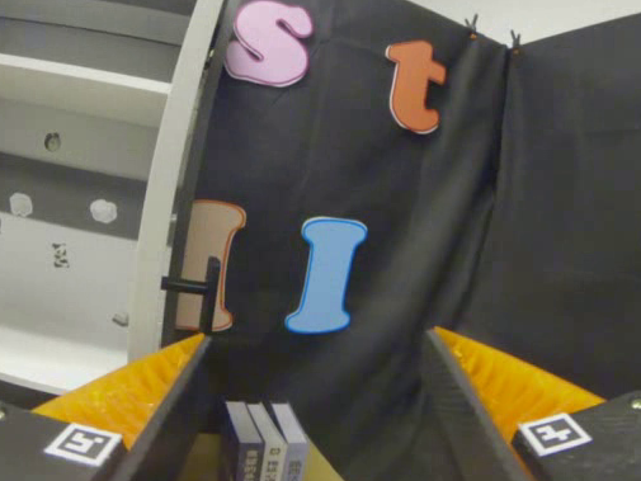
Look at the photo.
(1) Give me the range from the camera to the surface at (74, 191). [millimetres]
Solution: The surface at (74, 191) lies at roughly 722 mm from the camera.
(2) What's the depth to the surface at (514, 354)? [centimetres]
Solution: From the lens, the surface at (514, 354) is about 88.4 cm away.
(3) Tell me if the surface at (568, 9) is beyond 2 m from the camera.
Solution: Nope
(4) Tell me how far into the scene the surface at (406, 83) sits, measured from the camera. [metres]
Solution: In this image, the depth of the surface at (406, 83) is roughly 0.966 m.
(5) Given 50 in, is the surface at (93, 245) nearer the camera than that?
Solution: Yep
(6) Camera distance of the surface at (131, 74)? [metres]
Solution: The camera sees the surface at (131, 74) at a depth of 0.696 m.
